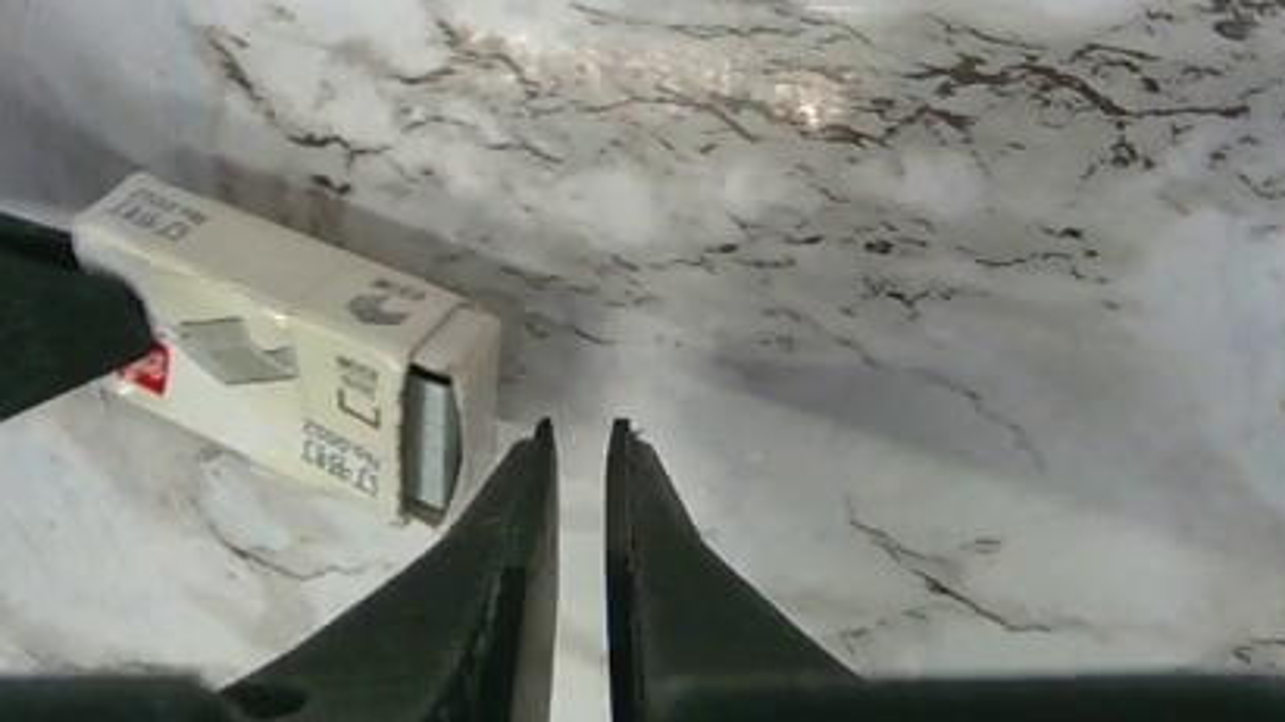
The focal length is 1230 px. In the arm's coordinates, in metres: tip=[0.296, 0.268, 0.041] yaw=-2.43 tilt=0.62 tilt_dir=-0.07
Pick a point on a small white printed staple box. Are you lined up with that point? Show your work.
Small white printed staple box: pixel (317, 361)
Spot straight below the gripper: (666, 382)
Error right in the picture ≈ -0.039 m
Error up in the picture ≈ 0.006 m
Picture right, in the arm's axes = (cos(yaw), sin(yaw)) = (cos(-2.43), sin(-2.43)) = (-0.757, -0.653)
Picture up, in the arm's axes = (-sin(yaw), cos(yaw)) = (0.653, -0.757)
Move = error right · picture right + error up · picture up = -0.039 · (-0.757, -0.653) + 0.006 · (0.653, -0.757) = (0.033, 0.021) m
Goal = tip + move = (0.296, 0.268) + (0.033, 0.021) = (0.329, 0.289) m
Distance to move = √(0.033² + 0.021²) = 0.039 m
Lined up (within 0.02 m)? 0.039 ≥ 0.02, so no
